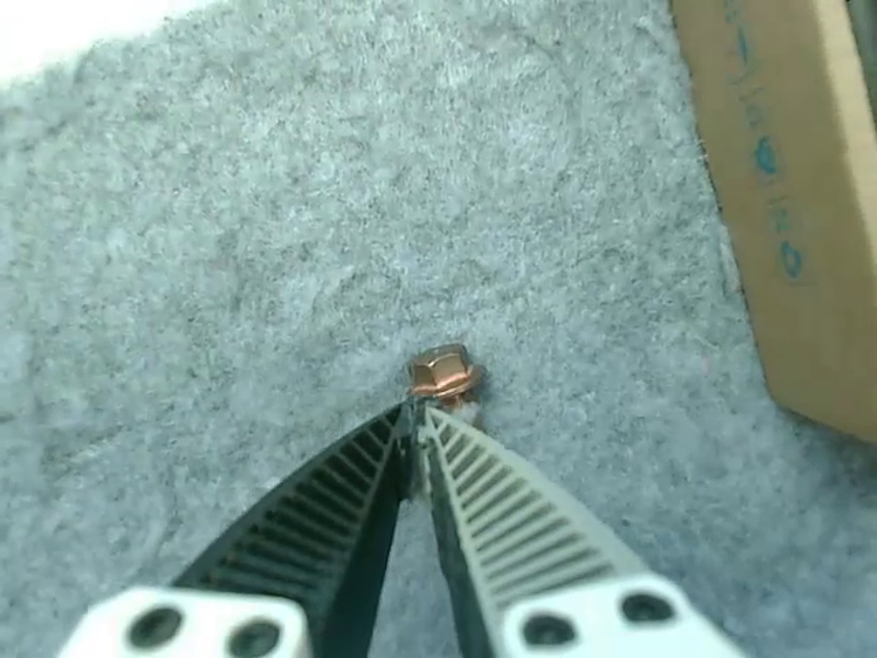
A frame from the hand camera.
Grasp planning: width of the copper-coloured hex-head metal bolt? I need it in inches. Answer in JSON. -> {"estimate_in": 0.7}
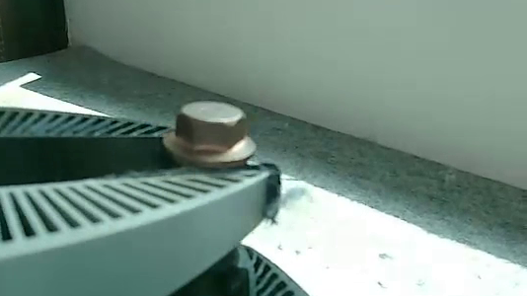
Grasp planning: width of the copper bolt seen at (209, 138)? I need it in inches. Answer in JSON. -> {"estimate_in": 0.8}
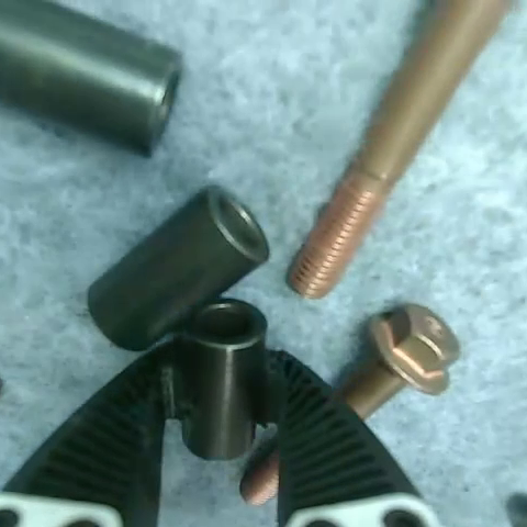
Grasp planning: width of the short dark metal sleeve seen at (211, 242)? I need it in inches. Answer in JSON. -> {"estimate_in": 0.6}
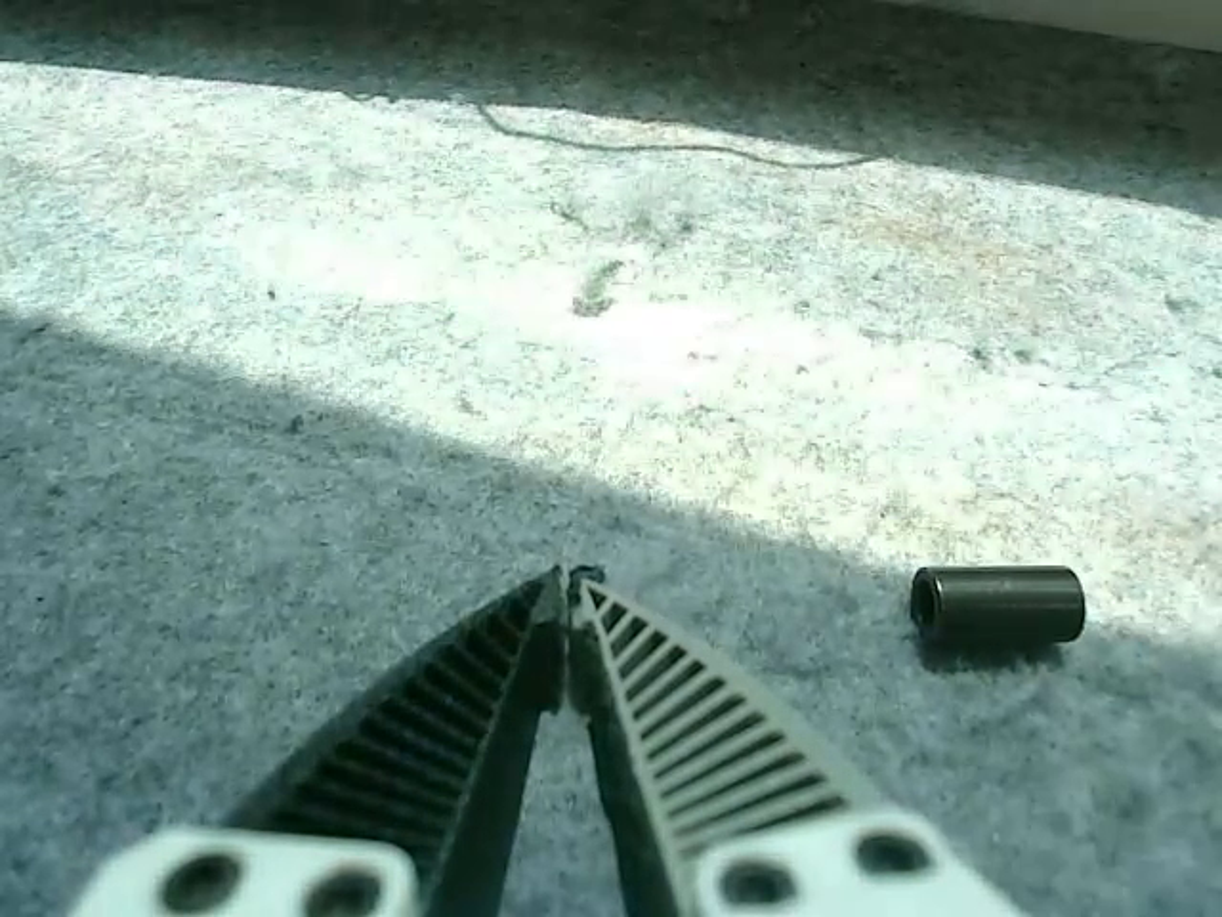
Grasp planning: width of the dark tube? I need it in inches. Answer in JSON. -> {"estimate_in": 0.7}
